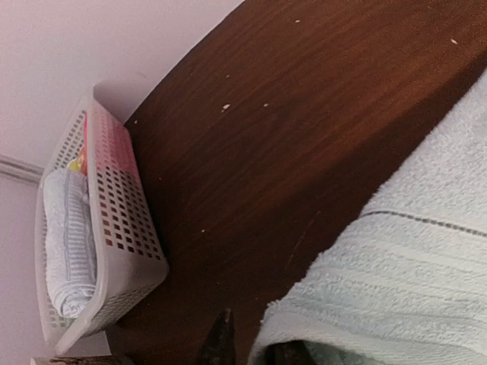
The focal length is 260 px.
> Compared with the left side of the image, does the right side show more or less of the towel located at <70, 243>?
less
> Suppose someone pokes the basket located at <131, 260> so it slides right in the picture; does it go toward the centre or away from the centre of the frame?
toward the centre
